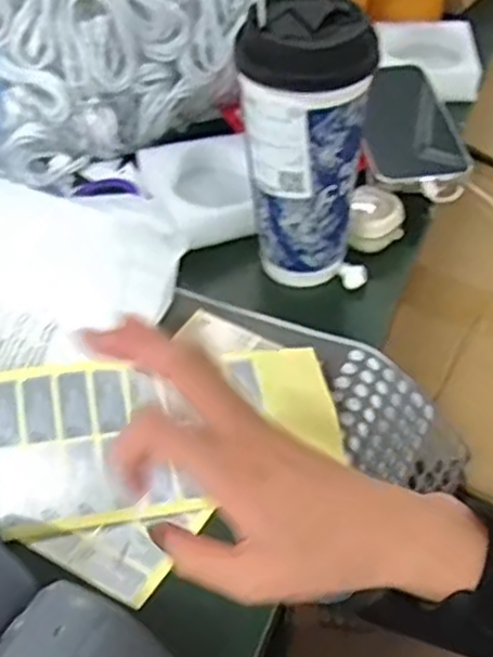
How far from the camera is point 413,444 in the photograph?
0.52 meters

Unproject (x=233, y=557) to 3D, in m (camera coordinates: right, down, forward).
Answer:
(-0.006, 0.096, 0.310)

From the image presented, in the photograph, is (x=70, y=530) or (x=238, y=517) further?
(x=70, y=530)

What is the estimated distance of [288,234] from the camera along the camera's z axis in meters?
0.55

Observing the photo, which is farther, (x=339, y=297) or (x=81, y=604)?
(x=339, y=297)

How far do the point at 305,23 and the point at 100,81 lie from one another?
0.21 m

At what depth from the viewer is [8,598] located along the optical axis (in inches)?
14.62

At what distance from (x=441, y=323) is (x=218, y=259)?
21.0 cm

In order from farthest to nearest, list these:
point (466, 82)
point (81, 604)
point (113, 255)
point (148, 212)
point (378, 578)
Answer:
point (466, 82) > point (148, 212) > point (113, 255) > point (81, 604) > point (378, 578)

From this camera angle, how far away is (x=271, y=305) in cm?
58.3

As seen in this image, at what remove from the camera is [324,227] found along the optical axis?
1.794ft

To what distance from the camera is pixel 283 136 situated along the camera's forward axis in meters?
0.49

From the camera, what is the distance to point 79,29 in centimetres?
59.9

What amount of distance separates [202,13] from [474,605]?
1.616 ft

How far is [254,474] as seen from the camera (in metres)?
0.30

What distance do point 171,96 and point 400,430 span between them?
1.095 feet

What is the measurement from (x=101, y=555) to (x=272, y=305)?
23.4 centimetres

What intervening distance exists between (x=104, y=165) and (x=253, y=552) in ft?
1.55

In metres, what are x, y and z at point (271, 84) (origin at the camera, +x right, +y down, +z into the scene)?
(0.016, -0.139, 0.472)

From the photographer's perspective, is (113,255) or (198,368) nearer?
(198,368)

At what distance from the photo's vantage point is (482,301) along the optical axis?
0.70 metres

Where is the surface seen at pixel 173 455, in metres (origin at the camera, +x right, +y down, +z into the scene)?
(-0.029, 0.050, 0.301)

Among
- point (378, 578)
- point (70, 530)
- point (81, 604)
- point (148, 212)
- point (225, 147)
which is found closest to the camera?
point (378, 578)
